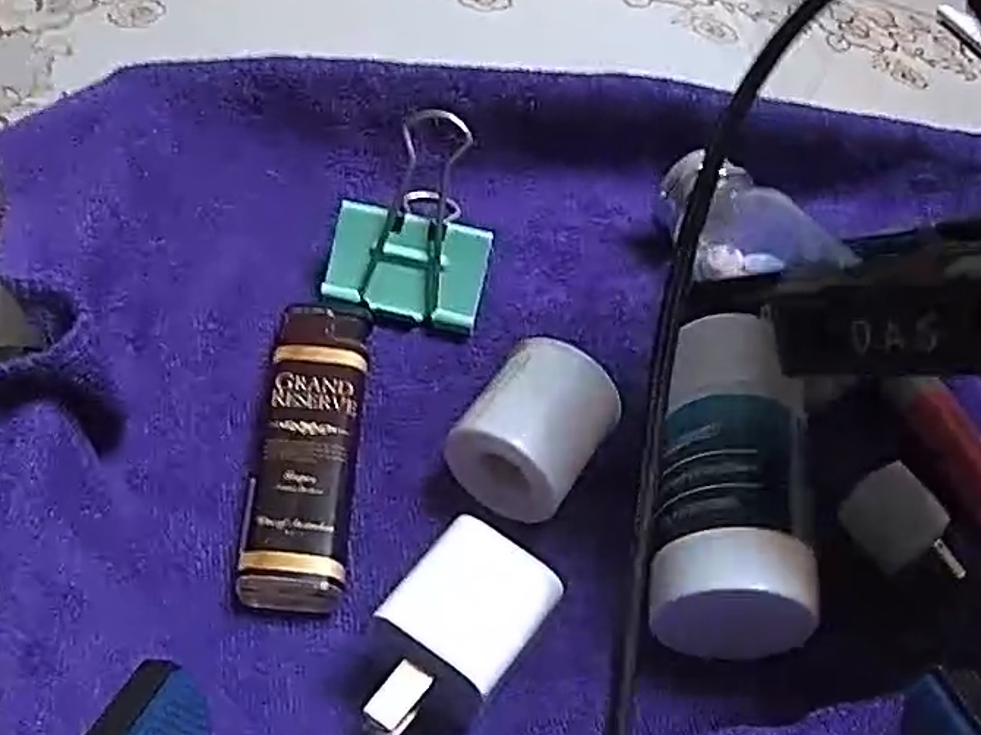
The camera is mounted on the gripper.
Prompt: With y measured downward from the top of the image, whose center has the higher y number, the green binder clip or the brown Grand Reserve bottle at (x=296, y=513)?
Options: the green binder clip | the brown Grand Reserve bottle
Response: the brown Grand Reserve bottle

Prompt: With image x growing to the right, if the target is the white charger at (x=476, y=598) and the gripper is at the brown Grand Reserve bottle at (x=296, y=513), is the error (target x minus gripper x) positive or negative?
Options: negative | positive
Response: positive

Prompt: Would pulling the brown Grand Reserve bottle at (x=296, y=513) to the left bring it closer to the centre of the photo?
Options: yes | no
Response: no

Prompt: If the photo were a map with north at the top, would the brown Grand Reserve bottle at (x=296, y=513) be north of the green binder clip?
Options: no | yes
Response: no

